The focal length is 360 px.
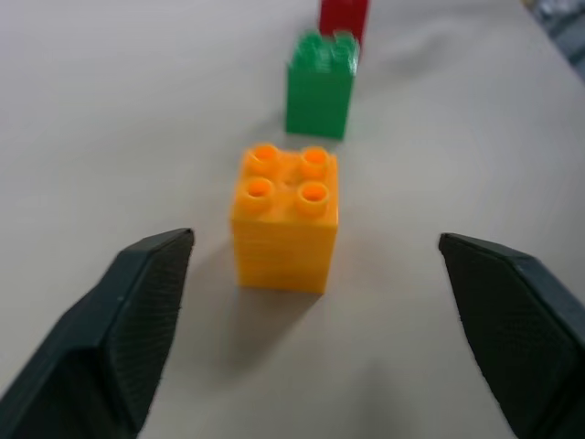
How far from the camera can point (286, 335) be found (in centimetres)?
12.2

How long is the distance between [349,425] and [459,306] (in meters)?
0.05

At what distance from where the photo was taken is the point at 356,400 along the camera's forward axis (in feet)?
0.35

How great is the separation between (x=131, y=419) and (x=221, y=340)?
0.186ft

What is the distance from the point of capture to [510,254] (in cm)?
7.5

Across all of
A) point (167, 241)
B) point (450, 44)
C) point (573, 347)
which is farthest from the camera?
point (450, 44)

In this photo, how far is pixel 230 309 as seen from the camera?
128 millimetres

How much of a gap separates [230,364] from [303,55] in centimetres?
14.6

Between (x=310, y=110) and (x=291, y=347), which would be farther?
(x=310, y=110)

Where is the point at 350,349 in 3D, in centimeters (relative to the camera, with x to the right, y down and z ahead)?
(1.9, 4.2, 11.8)

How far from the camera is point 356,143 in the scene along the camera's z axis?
197mm

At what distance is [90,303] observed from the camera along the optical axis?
6.2 centimetres

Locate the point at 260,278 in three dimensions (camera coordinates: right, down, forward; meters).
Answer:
(-0.011, 0.021, 0.130)

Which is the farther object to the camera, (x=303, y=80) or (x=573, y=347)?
(x=303, y=80)

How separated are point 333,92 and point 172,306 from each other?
137 mm

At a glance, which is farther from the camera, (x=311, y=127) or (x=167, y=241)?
(x=311, y=127)

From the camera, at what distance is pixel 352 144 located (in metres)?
0.20

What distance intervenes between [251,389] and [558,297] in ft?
0.27

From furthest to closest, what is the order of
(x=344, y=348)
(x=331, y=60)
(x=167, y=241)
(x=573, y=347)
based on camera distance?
(x=331, y=60), (x=344, y=348), (x=167, y=241), (x=573, y=347)

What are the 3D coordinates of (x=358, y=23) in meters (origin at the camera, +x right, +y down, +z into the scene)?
(0.045, -0.133, 0.240)

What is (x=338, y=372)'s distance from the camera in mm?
113

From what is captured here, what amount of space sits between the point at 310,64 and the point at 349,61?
0.063 feet

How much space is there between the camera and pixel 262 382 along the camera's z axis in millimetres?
111
